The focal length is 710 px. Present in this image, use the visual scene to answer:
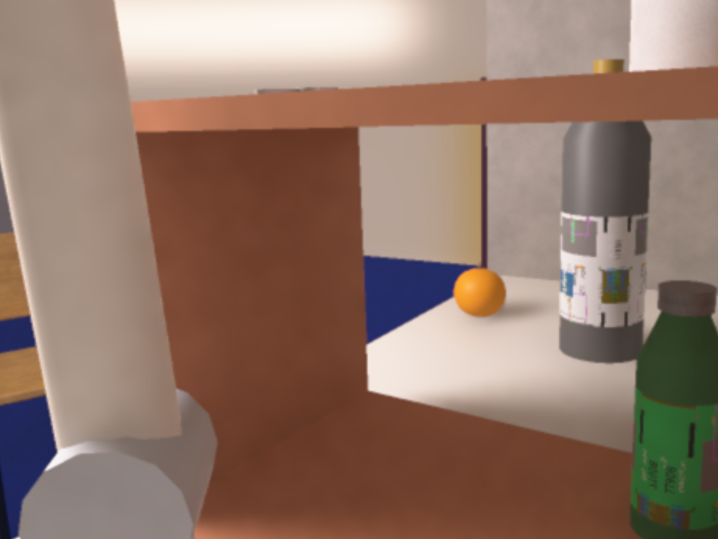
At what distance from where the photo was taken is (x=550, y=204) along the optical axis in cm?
107.6

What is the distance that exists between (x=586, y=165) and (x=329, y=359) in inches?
12.98

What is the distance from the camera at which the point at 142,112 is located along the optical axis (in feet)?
1.255

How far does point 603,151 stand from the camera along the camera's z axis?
2.279 ft

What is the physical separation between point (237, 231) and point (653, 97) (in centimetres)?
32.5

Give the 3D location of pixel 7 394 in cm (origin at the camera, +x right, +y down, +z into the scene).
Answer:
(-97.4, 34.6, 197.8)

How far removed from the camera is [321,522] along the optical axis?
17.56 inches

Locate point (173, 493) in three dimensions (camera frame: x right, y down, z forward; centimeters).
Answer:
(-7.5, 9.1, 29.0)

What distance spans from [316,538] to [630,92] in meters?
0.318

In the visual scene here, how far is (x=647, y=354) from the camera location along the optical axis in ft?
1.306

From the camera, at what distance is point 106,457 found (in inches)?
11.20

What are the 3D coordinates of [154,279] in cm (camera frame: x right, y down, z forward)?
(-8.8, 0.4, 30.5)

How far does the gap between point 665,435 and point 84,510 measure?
29.9 cm

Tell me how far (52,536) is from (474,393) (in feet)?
1.484

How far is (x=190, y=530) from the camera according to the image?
0.963 ft

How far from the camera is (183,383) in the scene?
0.471 meters

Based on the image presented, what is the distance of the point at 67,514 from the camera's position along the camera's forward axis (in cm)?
28.9
